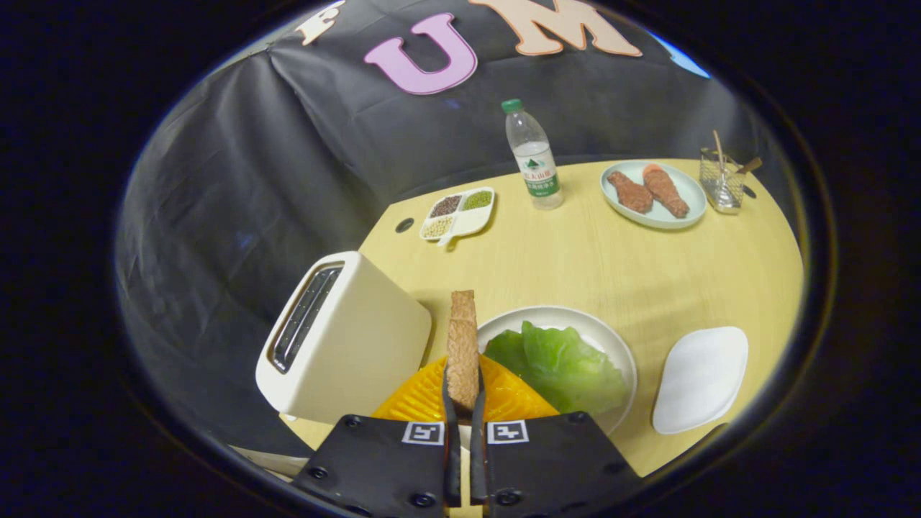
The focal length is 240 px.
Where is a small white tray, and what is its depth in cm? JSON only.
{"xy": [468, 220], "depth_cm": 44.2}
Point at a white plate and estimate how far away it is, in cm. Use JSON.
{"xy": [657, 218], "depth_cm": 27.7}
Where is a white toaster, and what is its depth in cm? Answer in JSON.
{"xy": [343, 350], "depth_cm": 18.4}
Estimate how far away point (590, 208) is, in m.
0.354
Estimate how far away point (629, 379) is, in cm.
15.7
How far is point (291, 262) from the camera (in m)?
0.571
